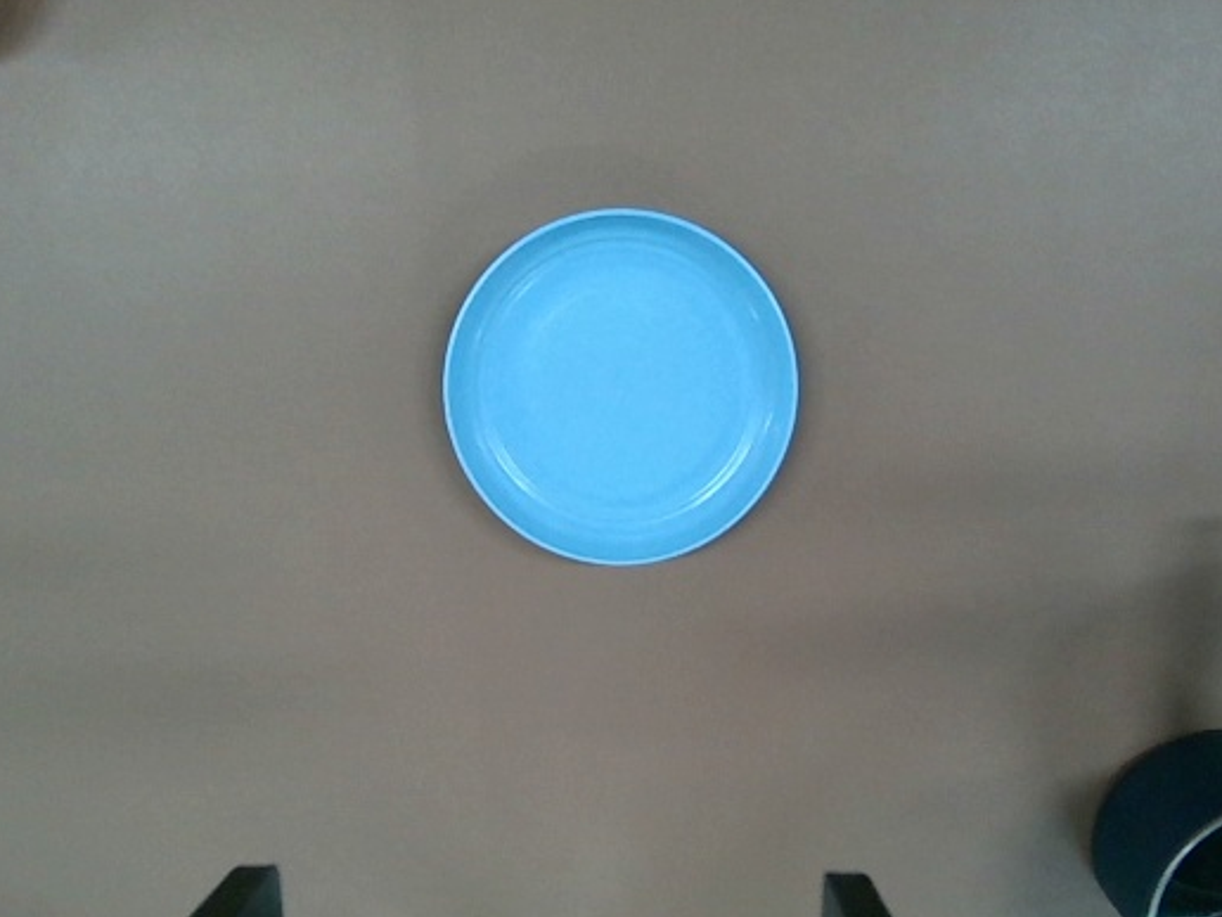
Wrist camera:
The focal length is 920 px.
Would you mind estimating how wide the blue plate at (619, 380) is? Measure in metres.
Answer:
0.200 m
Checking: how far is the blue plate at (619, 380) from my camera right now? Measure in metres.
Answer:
0.528 m
